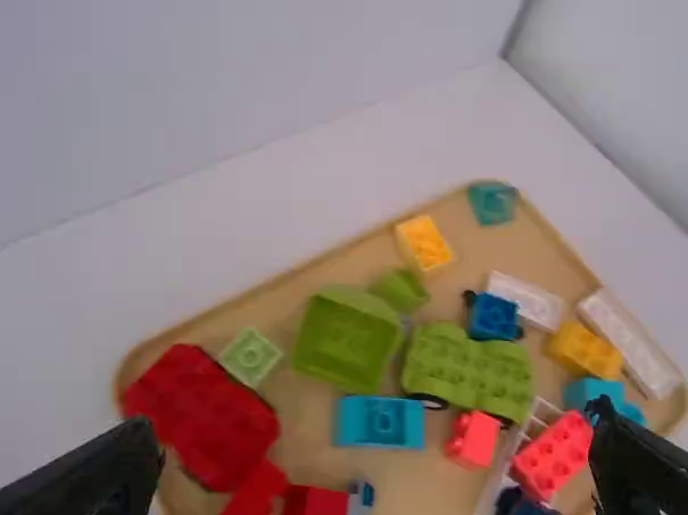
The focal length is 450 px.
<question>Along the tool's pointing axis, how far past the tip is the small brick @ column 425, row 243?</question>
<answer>0.273 m from the fingertips.</answer>
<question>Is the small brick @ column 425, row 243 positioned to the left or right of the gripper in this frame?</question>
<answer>I'd say right.</answer>
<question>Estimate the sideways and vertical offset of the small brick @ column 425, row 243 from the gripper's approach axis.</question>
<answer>It's 0.043 m right and 0.065 m down in the gripper's frame.</answer>
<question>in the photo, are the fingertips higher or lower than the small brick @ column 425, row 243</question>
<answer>The fingertips are lower in the photo.</answer>
